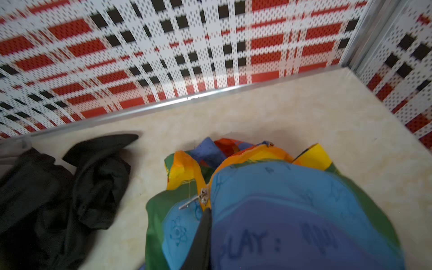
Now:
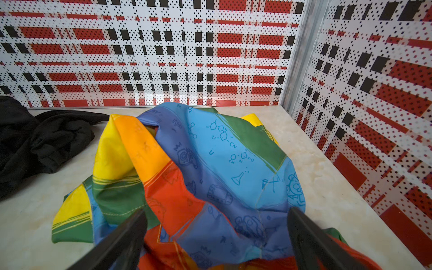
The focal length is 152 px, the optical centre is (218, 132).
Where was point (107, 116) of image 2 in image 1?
[135, 137]
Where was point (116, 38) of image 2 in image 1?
[105, 24]
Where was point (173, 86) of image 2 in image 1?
[194, 68]
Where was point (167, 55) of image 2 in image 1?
[180, 30]
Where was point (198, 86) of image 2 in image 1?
[227, 62]
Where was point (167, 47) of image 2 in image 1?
[177, 18]
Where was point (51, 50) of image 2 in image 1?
[40, 63]
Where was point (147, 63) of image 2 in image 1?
[156, 48]
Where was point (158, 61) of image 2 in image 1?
[169, 41]
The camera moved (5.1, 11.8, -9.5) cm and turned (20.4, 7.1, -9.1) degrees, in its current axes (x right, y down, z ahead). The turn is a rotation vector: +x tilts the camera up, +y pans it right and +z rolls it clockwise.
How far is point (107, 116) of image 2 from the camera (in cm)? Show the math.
Match in image 1: (135, 137)
Lens distortion: small
With the camera's turn undone = (135, 137) rotated by (-20.4, -7.1, 9.1) degrees = (97, 179)
Parallax in y = 179 - 116 = 63 px
Pixels from centre = 179 - 132 = 47 px
Depth = (focal length × move down - pixels from centre × move ahead) / parallax = (152 × 11.8 - 47 × (-9.5)) / 63 = (1793.6 - (-446.5)) / 63 = 2240.1 / 63 = 35.6 cm
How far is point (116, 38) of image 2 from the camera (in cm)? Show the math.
Match in image 1: (105, 24)
Lens distortion: small, but non-square pixels can throw off triangulation
Depth by eye ≈ 39.5 cm
